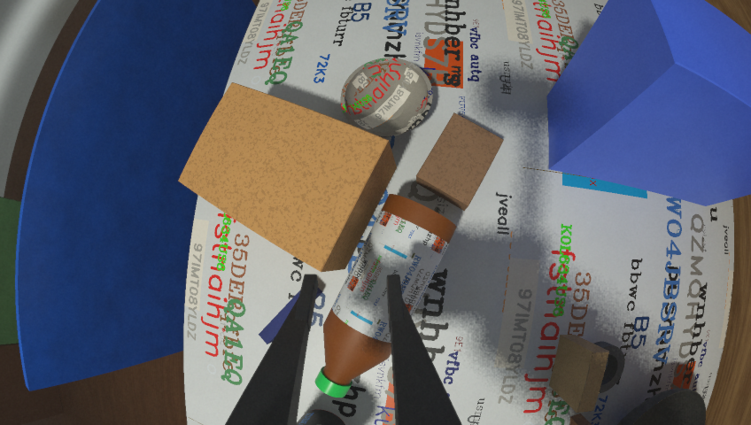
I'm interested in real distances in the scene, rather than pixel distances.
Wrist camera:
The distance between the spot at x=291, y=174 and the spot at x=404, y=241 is 3.9 in.
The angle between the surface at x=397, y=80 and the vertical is 50°.
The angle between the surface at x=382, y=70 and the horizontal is 52°.
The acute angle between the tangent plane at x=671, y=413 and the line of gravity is 58°.
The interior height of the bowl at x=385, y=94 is 1.0 in.
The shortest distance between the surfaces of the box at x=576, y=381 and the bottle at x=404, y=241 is 5.6 in.
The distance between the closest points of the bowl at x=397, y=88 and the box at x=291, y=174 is 0.4 in.
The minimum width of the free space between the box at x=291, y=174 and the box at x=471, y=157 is 0.9 in.
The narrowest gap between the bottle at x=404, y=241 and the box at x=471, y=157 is 0.8 in.
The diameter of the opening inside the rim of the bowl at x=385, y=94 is 3.1 in.
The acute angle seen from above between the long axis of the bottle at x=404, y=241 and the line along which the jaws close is 63°.
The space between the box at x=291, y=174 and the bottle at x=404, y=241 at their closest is 0.4 in.
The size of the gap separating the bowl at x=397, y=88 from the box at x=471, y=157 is 0.8 in.
